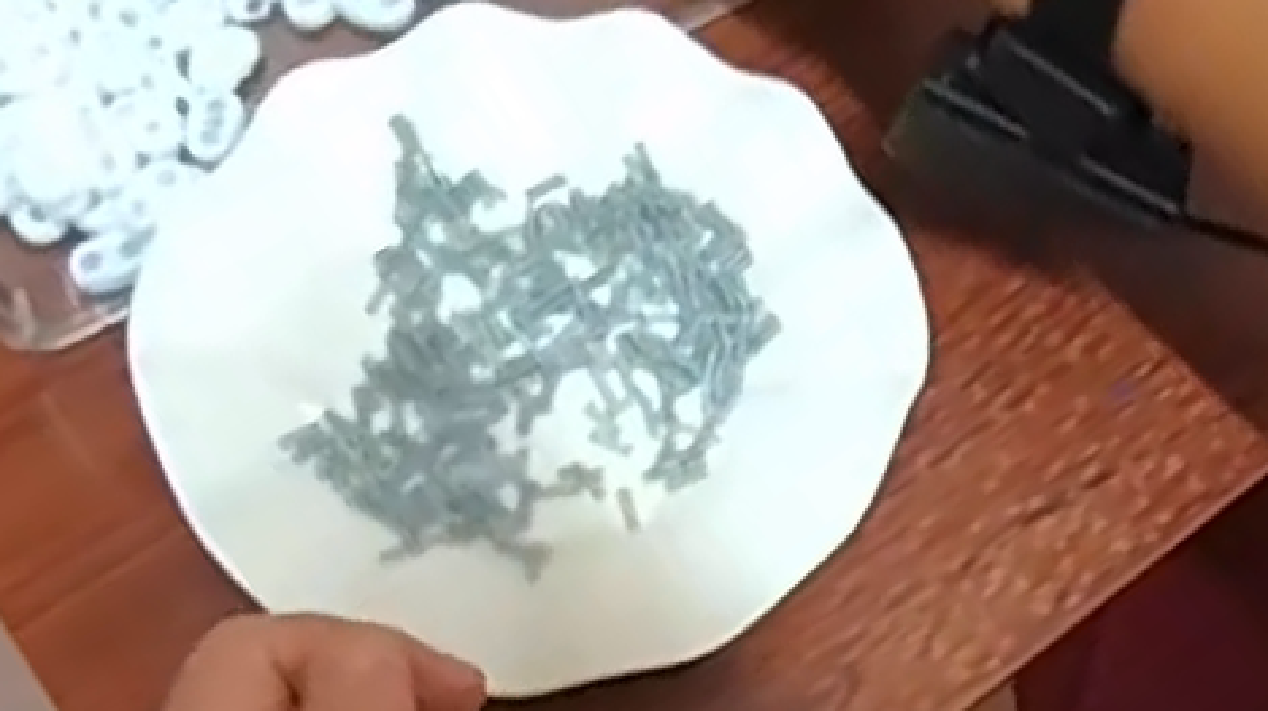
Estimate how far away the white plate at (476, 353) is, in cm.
39.5
